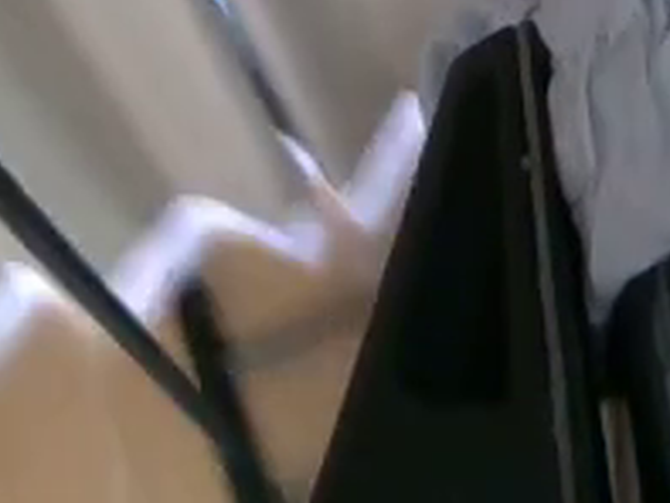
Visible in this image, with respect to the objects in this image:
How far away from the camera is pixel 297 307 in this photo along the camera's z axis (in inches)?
46.47

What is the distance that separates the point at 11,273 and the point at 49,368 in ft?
0.353

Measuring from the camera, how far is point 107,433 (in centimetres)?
116.6

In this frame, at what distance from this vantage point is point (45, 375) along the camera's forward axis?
1216mm

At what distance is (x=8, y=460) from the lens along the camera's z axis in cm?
118.1

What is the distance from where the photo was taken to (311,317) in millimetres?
1163

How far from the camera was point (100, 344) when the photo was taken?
1.219m

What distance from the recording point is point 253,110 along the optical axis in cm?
103.7

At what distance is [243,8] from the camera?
92.9 centimetres

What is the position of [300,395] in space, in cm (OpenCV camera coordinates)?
(-2.8, 13.6, 112.5)

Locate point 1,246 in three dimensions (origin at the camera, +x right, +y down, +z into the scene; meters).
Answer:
(-0.332, -0.010, 1.194)

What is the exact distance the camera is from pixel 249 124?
1048 millimetres

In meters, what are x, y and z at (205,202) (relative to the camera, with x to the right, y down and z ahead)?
(-0.131, -0.055, 1.204)
